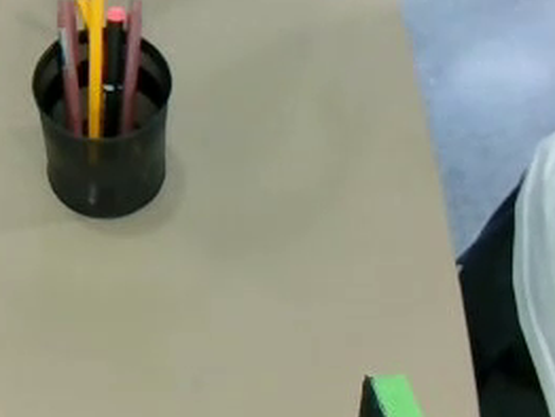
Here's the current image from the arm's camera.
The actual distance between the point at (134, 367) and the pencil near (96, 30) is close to 20.5 centimeters.
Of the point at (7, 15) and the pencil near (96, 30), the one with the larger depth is the point at (7, 15).
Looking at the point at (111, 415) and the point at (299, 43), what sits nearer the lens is the point at (111, 415).
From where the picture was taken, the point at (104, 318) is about 47.0 centimeters away.
